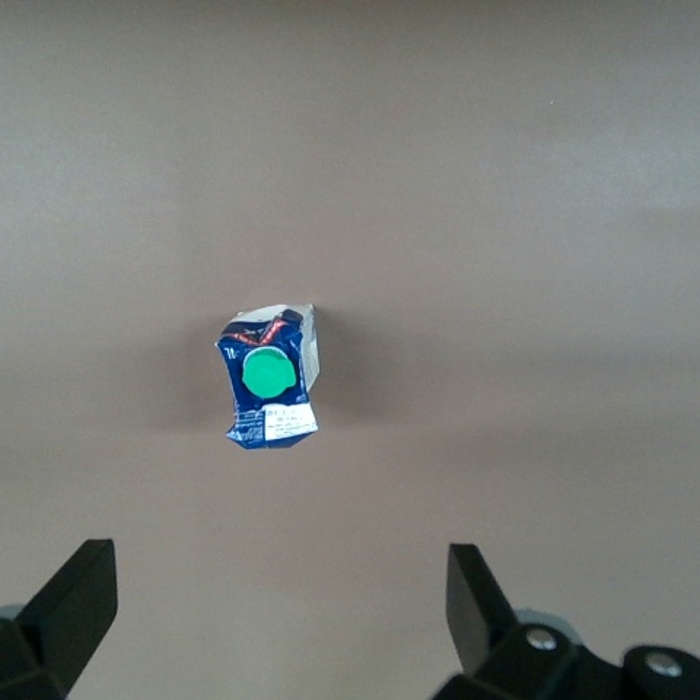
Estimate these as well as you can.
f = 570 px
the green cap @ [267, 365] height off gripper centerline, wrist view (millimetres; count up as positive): 27
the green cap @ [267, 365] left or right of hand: left
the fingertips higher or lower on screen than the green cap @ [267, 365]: lower
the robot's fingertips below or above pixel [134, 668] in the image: above
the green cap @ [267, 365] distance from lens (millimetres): 373
